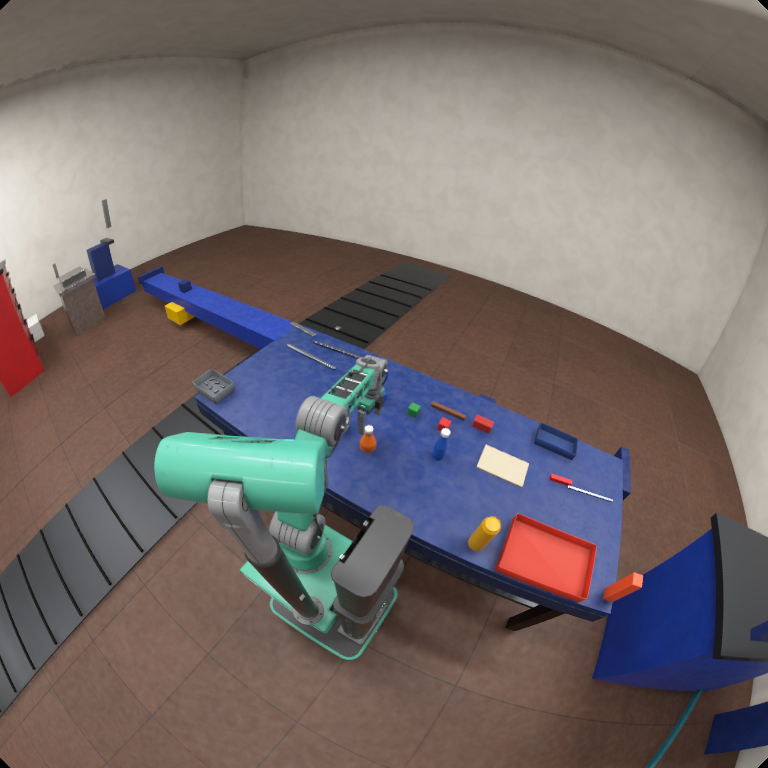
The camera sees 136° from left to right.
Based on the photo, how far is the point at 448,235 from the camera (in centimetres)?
519.2

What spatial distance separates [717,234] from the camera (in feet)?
8.581

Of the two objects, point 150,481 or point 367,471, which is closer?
point 367,471

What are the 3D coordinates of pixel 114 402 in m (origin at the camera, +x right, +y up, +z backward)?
(-2.650, -0.182, -2.401)

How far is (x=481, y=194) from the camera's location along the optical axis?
14.705 feet

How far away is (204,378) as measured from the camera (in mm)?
1538

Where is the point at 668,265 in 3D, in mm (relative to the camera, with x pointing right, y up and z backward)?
(4435, 1847, -3409)

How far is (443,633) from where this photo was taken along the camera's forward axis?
139.7 centimetres

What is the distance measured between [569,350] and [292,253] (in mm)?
4936

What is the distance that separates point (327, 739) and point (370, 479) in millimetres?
1452

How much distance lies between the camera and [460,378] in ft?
10.184

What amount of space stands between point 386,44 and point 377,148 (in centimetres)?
215.7

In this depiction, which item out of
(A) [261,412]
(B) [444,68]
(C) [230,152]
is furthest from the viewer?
(C) [230,152]

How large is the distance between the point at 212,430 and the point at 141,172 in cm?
615.5

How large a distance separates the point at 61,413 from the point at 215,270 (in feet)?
11.620

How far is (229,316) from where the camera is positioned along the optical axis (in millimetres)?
2912

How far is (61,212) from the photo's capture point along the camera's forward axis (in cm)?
311.5

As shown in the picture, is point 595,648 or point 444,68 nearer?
point 595,648

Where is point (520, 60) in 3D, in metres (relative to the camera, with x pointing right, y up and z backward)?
(2.045, 4.846, -2.768)

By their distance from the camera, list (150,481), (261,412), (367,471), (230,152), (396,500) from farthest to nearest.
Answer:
(230,152) → (150,481) → (261,412) → (367,471) → (396,500)

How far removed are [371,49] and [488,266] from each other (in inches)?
185.09

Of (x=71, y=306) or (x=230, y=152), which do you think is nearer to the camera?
(x=71, y=306)

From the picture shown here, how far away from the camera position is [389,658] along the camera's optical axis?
127.7cm
